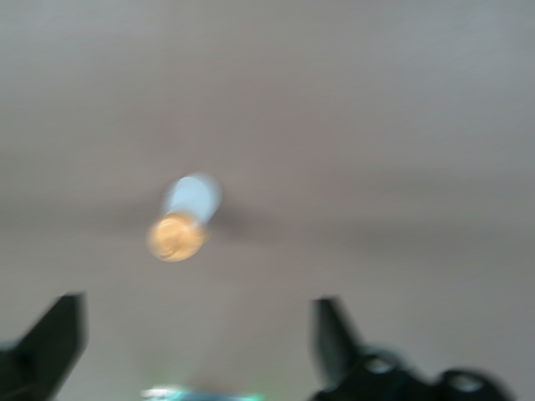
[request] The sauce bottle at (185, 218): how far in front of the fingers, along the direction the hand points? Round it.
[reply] About 28 cm
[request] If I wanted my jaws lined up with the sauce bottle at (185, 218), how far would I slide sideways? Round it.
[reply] Left: 3 cm
